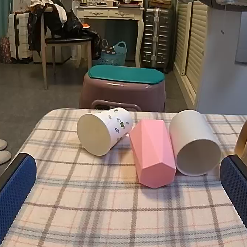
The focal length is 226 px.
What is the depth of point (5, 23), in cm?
287.3
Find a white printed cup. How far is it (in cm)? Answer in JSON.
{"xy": [104, 135], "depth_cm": 34.3}
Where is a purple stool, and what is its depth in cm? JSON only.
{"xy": [123, 88], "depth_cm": 82.1}
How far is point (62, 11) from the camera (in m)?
1.78
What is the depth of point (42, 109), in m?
1.57
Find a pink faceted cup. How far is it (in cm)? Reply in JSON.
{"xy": [153, 158], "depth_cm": 28.6}
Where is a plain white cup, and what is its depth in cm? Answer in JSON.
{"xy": [194, 146], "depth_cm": 30.2}
